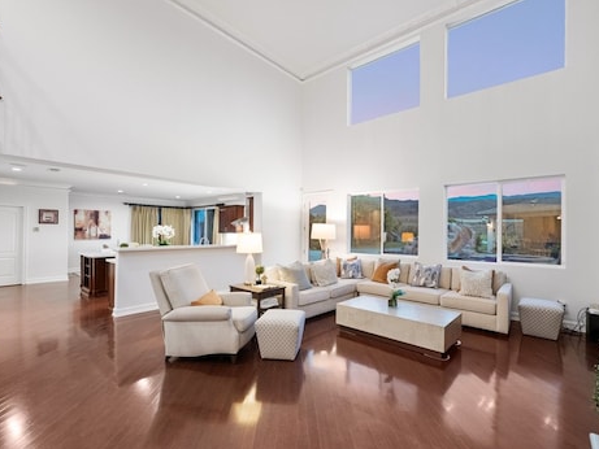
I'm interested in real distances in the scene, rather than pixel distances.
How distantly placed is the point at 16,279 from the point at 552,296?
10.5m

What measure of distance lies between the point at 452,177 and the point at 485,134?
804 millimetres

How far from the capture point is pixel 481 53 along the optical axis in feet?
16.6

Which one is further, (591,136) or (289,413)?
(591,136)

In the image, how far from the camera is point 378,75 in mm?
6506

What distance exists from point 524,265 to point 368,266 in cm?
251

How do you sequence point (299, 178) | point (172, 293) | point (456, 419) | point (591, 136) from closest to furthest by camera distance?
point (456, 419) → point (172, 293) → point (591, 136) → point (299, 178)

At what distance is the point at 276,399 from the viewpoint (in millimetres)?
2460

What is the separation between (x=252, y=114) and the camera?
6615 mm

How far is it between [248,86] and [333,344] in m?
5.37

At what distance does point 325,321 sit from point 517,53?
5117 mm

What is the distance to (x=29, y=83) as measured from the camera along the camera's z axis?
13.3ft

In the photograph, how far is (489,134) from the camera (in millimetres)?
4827

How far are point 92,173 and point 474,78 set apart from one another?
21.3 feet

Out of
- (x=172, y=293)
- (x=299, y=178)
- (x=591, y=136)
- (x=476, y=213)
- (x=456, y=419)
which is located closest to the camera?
(x=456, y=419)

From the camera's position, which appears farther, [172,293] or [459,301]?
[459,301]

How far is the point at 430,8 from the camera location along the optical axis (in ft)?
17.3

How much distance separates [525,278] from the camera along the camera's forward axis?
14.5ft

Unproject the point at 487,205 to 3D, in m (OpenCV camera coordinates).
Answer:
(3.09, -0.29, 4.87)

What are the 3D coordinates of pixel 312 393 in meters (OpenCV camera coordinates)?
(0.12, 1.42, 2.53)

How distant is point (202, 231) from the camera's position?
991 cm

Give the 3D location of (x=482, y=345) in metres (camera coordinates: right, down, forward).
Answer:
(2.21, 1.46, 3.53)

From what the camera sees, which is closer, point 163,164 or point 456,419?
point 456,419
